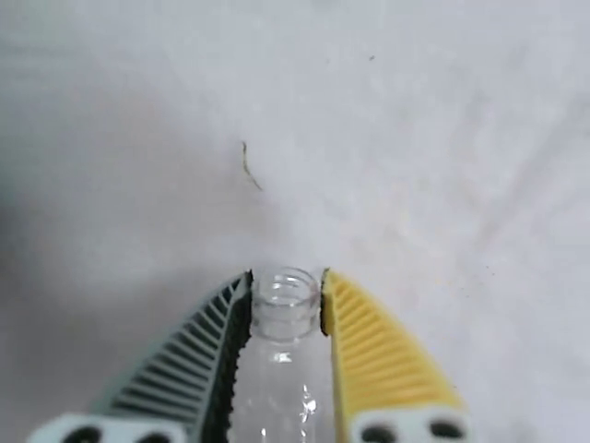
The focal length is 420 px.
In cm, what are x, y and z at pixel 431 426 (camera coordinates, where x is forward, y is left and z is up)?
(7.7, -2.5, -3.8)

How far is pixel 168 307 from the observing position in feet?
0.47

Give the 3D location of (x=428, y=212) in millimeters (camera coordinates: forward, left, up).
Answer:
(131, -42, 3)

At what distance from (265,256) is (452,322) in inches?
2.73

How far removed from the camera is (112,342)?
148 millimetres

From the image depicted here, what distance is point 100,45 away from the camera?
0.11m

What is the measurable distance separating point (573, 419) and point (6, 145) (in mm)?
223

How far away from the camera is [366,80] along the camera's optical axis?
0.380 ft

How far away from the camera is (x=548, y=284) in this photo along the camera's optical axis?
0.14 m

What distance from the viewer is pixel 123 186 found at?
12.7 cm

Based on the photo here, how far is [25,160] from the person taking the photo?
0.12 metres

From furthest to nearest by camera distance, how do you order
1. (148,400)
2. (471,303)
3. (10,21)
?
(471,303)
(10,21)
(148,400)

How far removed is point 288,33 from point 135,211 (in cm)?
7.0

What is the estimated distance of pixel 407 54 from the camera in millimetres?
113

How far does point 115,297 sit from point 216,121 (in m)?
0.07

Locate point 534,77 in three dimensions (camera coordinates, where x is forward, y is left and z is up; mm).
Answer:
(117, -66, 40)

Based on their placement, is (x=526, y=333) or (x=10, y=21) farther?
(x=526, y=333)

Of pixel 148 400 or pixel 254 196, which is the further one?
pixel 254 196

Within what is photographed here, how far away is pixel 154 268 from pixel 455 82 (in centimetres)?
10.9

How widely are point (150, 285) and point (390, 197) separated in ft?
0.28

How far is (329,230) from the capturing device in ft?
0.44

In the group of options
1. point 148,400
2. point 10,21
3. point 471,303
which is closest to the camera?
point 148,400
